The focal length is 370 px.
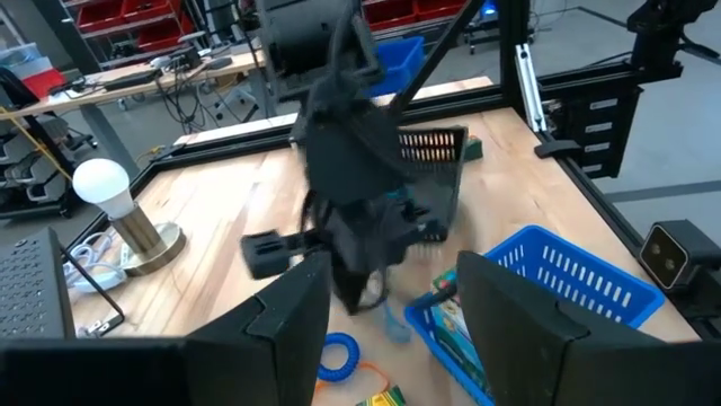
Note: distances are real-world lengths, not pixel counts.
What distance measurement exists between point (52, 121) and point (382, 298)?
3105mm

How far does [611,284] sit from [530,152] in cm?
29.5

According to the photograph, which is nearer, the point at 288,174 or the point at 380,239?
the point at 380,239

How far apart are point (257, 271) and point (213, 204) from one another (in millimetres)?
370

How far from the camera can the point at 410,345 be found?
0.326 metres

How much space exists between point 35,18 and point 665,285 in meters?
5.386

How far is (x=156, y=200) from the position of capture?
0.666 meters

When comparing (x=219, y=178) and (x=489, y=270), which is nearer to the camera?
(x=489, y=270)

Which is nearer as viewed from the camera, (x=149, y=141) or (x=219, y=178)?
(x=219, y=178)

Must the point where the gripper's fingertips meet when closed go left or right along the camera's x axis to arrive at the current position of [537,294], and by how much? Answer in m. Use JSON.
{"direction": "right", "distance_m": 0.026}

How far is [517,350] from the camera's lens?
0.239ft

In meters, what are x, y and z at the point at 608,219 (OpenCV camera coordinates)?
(0.271, 0.014, 0.400)

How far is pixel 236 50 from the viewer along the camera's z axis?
6.712ft

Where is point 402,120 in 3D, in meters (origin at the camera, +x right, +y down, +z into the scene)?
(0.075, -0.165, 0.696)

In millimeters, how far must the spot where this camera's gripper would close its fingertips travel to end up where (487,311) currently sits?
31

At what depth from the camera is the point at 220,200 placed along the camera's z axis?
0.614 m

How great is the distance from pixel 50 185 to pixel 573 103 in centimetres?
301.6

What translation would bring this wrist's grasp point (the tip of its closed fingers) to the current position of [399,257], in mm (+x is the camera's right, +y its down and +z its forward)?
(18, 21, 174)

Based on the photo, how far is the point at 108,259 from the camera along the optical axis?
1.703 ft

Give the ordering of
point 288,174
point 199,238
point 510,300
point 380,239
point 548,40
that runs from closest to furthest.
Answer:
1. point 510,300
2. point 380,239
3. point 199,238
4. point 288,174
5. point 548,40

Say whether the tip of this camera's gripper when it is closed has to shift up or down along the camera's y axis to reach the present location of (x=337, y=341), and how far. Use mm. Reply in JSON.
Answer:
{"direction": "down", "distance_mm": 105}

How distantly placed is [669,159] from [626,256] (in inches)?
75.99

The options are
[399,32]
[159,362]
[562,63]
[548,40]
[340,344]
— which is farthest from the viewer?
[399,32]

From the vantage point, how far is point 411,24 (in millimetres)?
3892

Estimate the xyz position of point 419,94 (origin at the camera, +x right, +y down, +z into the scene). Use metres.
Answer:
(0.121, -0.243, 0.790)

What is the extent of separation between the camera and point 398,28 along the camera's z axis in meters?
3.849

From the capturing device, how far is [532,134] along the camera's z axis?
57.6cm
